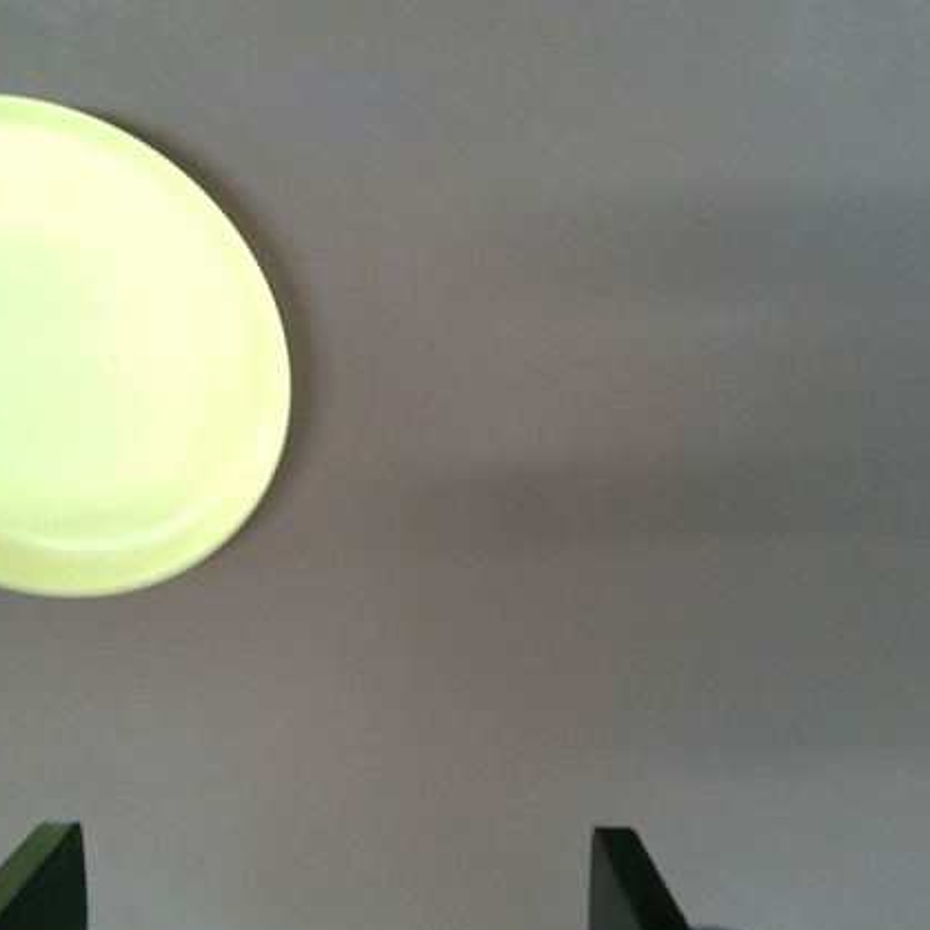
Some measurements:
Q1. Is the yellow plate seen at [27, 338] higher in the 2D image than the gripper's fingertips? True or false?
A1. True.

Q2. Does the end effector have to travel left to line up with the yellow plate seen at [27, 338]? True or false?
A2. True.

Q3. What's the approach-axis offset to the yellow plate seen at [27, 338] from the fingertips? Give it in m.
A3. Roughly 0.172 m.

